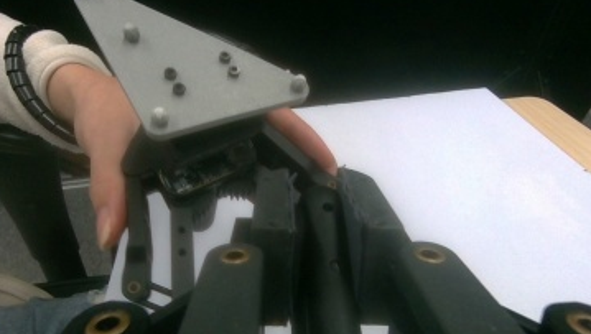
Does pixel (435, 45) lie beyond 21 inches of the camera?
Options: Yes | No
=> Yes
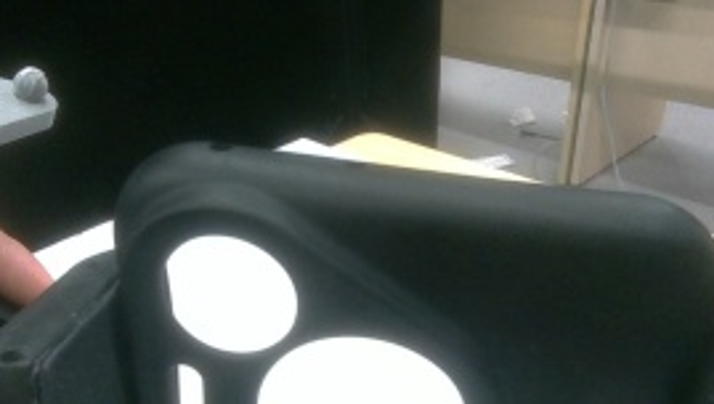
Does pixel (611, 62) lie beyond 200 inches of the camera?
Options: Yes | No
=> No
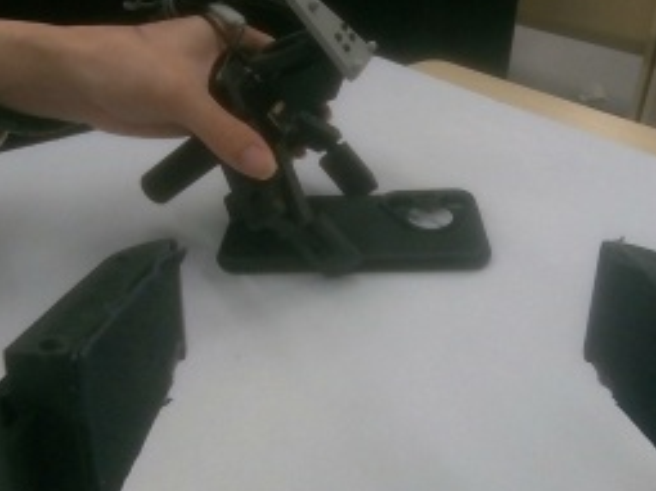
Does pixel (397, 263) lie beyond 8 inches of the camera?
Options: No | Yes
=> Yes
